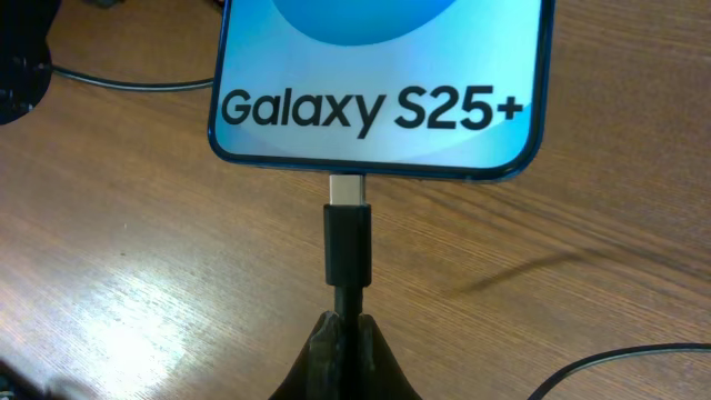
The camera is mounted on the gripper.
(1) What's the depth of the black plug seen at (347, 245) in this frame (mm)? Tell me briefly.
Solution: It's 90mm away.
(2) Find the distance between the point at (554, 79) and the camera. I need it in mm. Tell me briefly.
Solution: That's 298mm.
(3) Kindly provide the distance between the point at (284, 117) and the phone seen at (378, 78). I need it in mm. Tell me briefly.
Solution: Roughly 24mm.
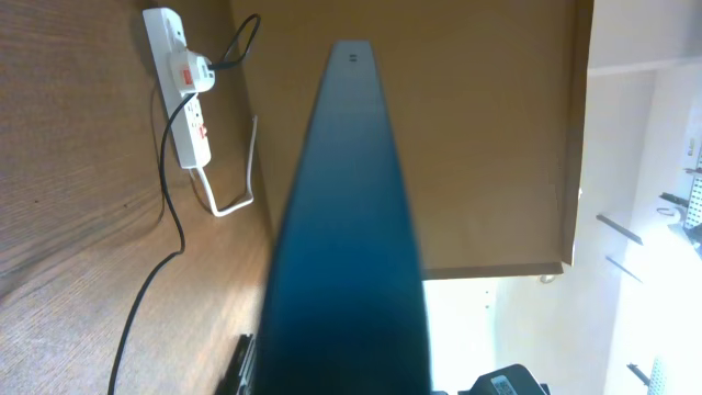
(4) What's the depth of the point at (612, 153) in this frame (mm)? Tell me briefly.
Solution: It's 2673mm away.
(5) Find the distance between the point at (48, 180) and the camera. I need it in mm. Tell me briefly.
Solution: That's 281mm.
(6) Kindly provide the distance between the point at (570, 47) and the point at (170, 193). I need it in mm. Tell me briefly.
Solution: Roughly 860mm.
